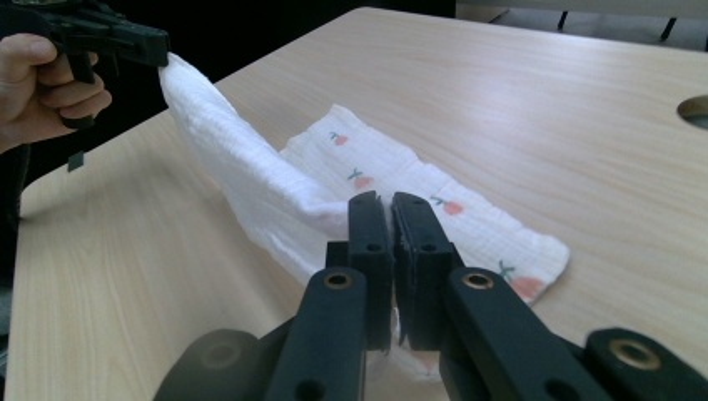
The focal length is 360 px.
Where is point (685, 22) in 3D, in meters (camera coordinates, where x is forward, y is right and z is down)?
(1.456, 1.335, -0.714)

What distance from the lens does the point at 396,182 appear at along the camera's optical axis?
303mm

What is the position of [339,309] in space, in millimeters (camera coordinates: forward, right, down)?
(61, -2, 19)

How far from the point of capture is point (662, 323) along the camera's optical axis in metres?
0.181

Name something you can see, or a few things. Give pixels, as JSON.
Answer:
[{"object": "cloth", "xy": [393, 189]}]

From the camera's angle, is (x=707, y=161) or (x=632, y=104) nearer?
(x=707, y=161)

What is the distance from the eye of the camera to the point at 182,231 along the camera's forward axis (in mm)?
331

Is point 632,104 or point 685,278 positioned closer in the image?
point 685,278

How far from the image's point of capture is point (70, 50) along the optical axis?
0.906ft

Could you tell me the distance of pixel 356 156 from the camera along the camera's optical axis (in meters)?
0.342

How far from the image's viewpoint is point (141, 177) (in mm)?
423

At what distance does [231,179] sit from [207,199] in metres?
0.171

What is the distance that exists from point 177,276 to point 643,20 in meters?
2.077

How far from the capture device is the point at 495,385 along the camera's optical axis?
51 mm

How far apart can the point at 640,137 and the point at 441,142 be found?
0.482 ft

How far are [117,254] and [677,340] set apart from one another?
40.6cm

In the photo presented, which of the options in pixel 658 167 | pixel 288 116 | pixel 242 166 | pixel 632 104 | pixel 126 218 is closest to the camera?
pixel 242 166

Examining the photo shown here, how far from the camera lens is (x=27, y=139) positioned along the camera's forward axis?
0.340 m
